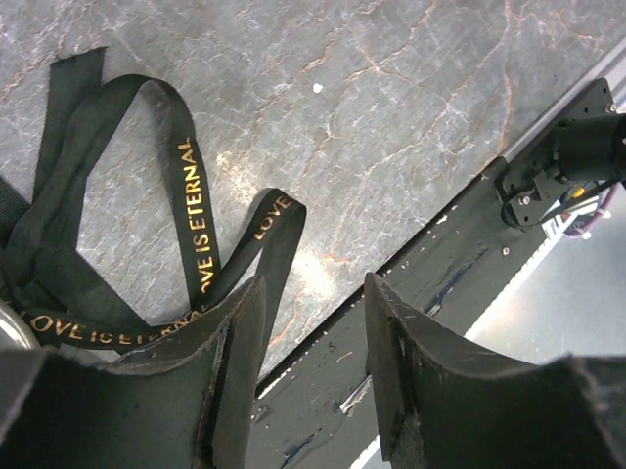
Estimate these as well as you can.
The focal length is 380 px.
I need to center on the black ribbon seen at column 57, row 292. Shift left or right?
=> Left, I think.
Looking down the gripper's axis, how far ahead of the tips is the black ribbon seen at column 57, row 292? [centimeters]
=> Around 3.7 cm to go.
